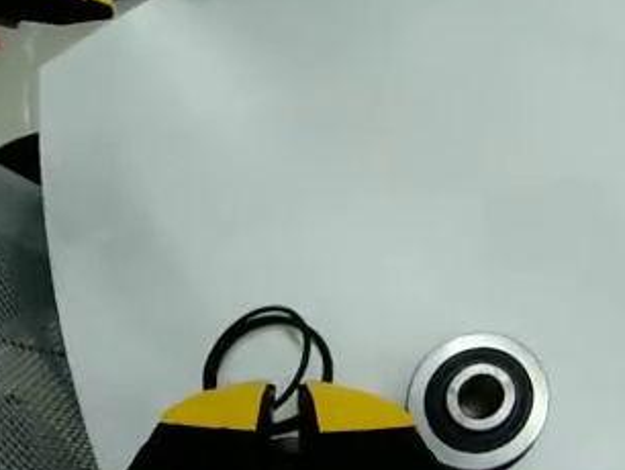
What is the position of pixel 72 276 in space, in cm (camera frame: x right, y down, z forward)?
(-12.1, 2.5, 19.7)

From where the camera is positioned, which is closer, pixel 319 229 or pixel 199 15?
pixel 319 229

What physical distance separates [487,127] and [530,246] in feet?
0.23

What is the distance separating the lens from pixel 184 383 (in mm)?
152

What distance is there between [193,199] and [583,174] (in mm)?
185

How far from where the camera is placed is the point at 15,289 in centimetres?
20.0

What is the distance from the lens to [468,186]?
0.577 feet

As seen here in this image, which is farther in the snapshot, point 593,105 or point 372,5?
point 372,5

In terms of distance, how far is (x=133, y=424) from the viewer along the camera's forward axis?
144 mm

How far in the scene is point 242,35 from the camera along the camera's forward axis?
31.1 cm

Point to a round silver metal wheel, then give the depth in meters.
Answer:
(478, 403), 0.109 meters

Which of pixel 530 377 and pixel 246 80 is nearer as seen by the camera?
pixel 530 377

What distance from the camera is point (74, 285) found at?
0.19 m

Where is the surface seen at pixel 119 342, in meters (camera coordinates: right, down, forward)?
(-0.081, 0.048, 0.168)

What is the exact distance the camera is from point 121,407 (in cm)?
14.9

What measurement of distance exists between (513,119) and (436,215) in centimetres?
7.1

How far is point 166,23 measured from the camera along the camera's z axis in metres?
0.37
